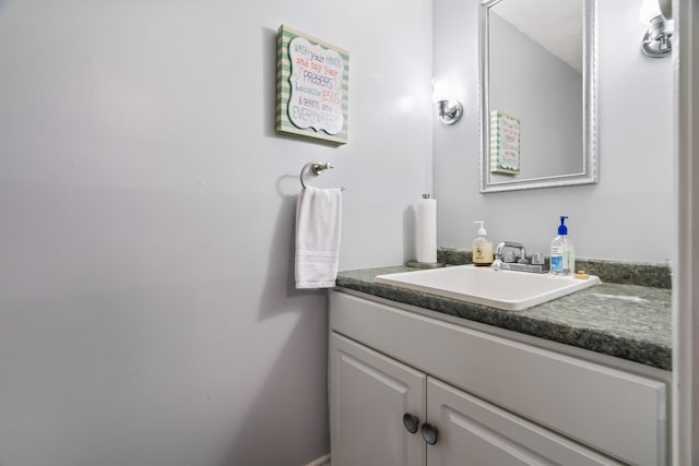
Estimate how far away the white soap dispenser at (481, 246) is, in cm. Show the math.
Endpoints: (483, 220), (482, 266)
True span ≈ 18.2 cm
Span in the image = √((483 − 482)² + (266 − 220)²) = 46 px
Focal length ≈ 320 px
Distance = focal length × true span / span in the image = 320 × 18.2 / 46 = 126.6 cm
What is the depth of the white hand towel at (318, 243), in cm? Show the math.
Endpoints: (319, 187), (316, 289)
True span ≈ 35.3 cm
Span in the image = √((319 − 316)² + (289 − 187)²) = 102 px
Distance = focal length × true span / span in the image = 320 × 35.3 / 102 = 110.7 cm
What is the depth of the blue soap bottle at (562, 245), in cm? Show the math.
Endpoints: (562, 215), (562, 274)
True span ≈ 19.7 cm
Span in the image = 274 − 215 = 59 px
Distance = focal length × true span / span in the image = 320 × 19.7 / 59 = 106.8 cm
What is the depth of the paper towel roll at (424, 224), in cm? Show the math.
Endpoints: (426, 193), (426, 264)
True span ≈ 30.9 cm
Span in the image = 264 − 193 = 71 px
Distance = focal length × true span / span in the image = 320 × 30.9 / 71 = 139.3 cm
